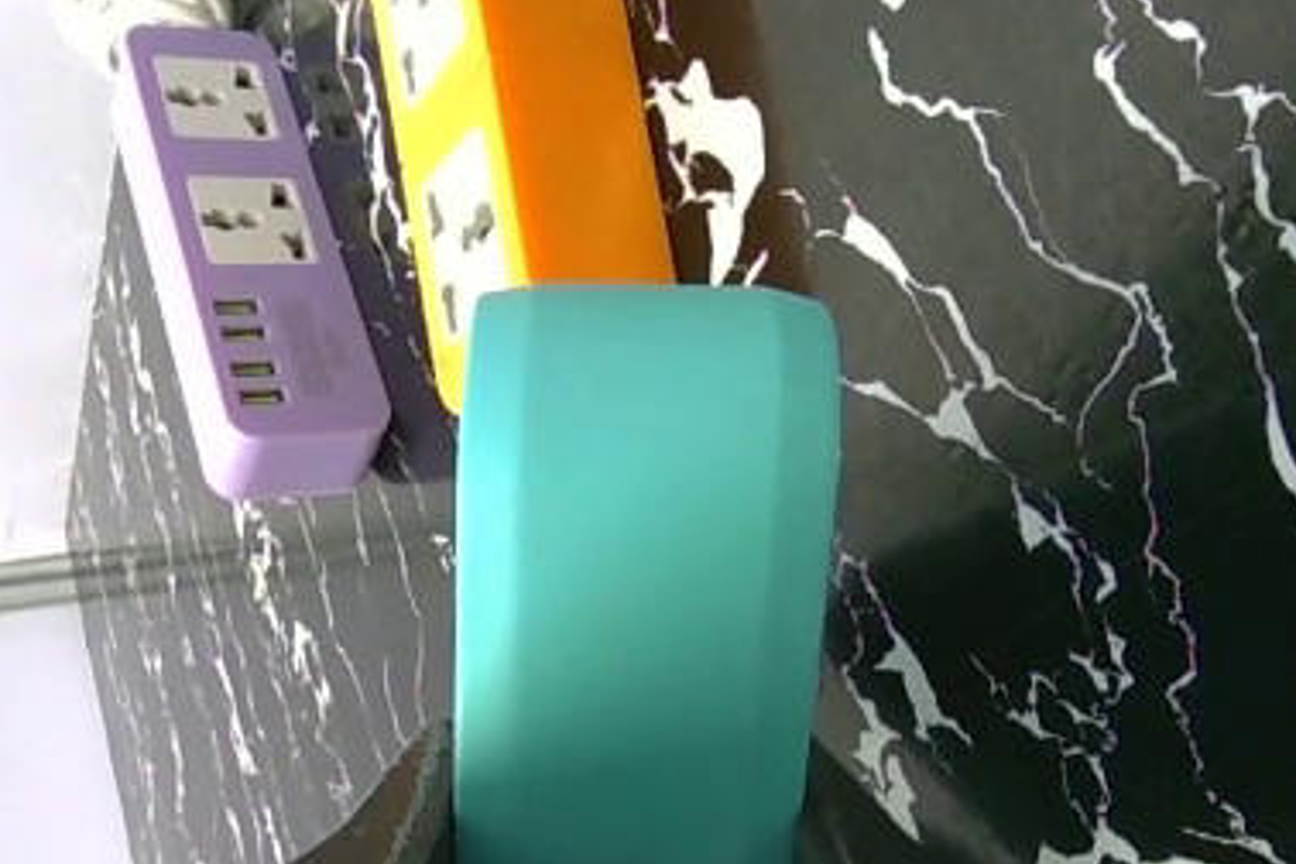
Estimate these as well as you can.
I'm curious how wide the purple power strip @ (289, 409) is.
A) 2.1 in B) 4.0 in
A) 2.1 in
